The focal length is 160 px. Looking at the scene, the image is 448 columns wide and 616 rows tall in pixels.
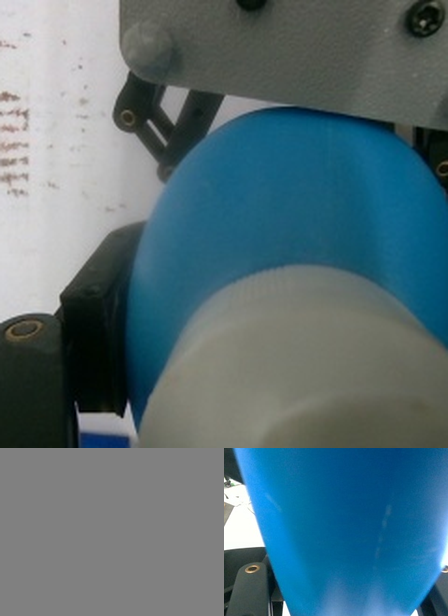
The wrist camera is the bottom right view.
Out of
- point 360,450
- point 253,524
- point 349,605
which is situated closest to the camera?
point 360,450

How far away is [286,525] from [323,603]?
3.7cm

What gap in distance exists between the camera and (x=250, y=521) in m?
1.61

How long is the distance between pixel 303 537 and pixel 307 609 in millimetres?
39

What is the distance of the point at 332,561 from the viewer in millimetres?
50

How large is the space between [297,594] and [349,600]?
0.84 inches

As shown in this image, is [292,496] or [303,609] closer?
[292,496]

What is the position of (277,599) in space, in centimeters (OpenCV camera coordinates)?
(-2.8, 3.2, 7.5)

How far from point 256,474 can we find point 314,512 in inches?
0.68

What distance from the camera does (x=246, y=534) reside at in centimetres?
146.0

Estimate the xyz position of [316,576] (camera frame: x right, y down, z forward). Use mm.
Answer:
(-7, 16, 55)

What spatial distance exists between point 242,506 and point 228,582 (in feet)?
5.82

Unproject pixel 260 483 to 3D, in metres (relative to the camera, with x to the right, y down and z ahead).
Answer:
(-0.019, -0.012, 0.039)

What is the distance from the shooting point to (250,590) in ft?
0.20

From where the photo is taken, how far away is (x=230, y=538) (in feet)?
4.68

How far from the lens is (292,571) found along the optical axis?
0.06 meters

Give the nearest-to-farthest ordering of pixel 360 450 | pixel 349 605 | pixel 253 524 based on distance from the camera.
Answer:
pixel 360 450
pixel 349 605
pixel 253 524

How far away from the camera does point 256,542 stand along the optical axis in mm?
1379

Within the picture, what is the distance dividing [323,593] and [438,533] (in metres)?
0.04

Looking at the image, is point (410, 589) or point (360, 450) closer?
point (360, 450)

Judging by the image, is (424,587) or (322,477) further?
(424,587)

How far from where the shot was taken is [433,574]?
6.4 cm

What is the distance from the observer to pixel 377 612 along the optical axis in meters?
0.07
